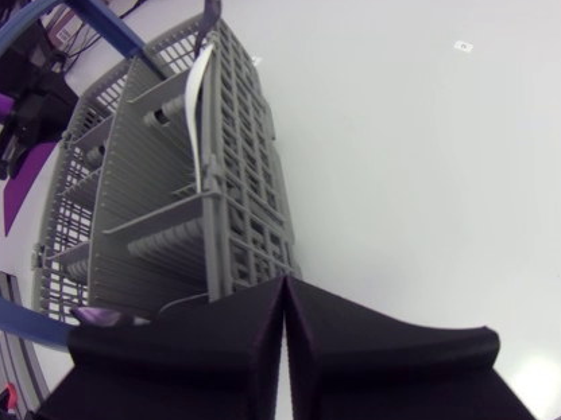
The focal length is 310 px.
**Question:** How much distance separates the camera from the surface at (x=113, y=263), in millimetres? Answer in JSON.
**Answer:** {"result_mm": 149}

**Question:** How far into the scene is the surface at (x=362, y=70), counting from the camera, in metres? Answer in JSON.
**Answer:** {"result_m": 0.26}

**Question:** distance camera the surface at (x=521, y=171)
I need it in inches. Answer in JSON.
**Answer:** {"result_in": 7}

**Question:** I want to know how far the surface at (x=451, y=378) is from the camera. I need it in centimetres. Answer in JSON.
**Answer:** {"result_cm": 4}

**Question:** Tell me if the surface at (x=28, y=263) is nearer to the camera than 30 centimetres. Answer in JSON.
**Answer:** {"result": false}

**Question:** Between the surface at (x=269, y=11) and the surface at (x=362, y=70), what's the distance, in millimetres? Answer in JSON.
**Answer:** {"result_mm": 211}

